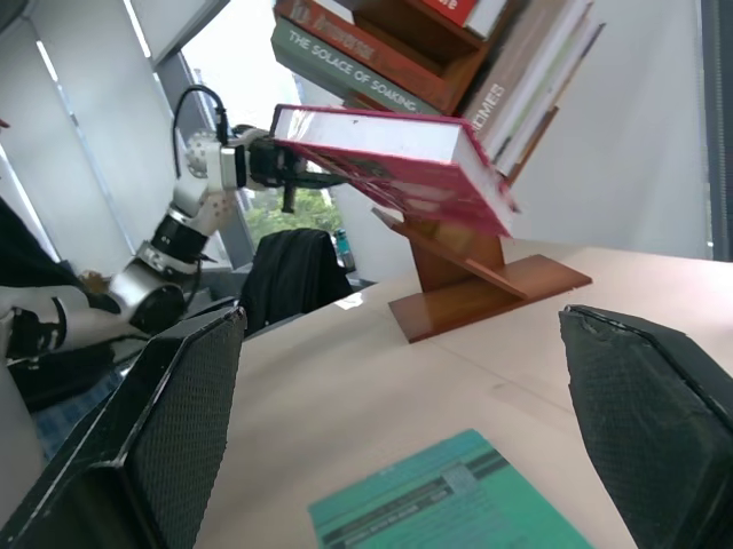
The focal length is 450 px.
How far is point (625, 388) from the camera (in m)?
0.075
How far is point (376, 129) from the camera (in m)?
0.380
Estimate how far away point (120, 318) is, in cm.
52.1
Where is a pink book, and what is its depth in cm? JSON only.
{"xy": [424, 166], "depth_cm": 36.6}
